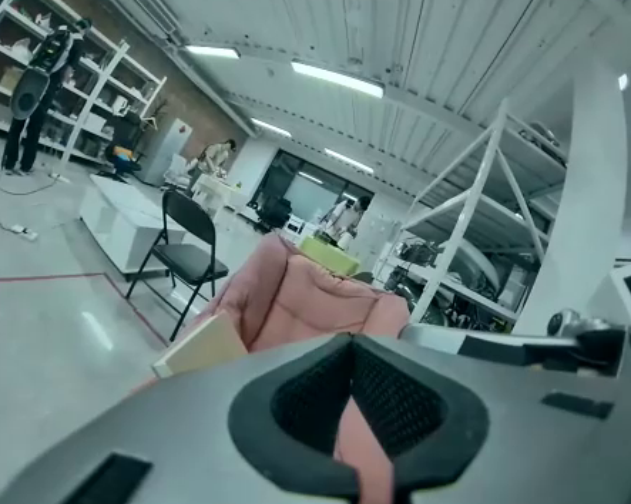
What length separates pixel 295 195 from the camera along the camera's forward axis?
5.029 meters

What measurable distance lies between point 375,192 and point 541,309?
4528 millimetres

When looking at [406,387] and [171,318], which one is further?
[171,318]

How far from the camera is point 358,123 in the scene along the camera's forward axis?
347.8cm

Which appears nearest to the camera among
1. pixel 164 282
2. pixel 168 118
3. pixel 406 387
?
pixel 406 387

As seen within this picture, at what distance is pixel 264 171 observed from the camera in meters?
4.963

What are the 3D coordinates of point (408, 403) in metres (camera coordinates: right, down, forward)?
(0.033, 0.060, 0.070)

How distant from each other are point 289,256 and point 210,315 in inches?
14.46

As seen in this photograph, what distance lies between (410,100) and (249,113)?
4123 mm

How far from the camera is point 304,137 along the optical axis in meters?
4.603

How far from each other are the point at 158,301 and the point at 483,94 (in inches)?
134.58

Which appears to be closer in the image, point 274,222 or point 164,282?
point 164,282

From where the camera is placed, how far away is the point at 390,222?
15.791 feet

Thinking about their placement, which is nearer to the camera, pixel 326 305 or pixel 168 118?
pixel 326 305

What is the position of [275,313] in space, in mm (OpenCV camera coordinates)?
(-145, 223, 773)

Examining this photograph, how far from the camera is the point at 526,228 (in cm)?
77.4

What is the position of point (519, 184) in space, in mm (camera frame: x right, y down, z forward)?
(1438, -457, 1080)

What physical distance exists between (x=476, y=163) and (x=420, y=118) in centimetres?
177.0

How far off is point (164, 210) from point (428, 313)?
1621 mm

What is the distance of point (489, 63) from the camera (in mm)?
1087

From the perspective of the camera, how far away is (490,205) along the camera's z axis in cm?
81.0

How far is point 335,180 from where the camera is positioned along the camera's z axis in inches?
188.39

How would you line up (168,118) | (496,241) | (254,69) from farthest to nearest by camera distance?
(168,118)
(254,69)
(496,241)
